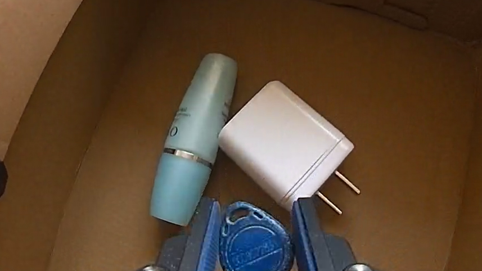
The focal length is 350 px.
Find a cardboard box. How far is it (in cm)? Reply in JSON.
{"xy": [436, 9], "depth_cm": 17.4}
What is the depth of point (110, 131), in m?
0.188
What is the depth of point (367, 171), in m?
0.171
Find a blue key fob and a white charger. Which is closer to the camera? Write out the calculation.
Blue key fob: pixel (255, 243), depth ≈ 11.4 cm
White charger: pixel (283, 144), depth ≈ 15.0 cm
Comparison: 11.4 < 15.0
Closer to the camera: blue key fob
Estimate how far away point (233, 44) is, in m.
0.198
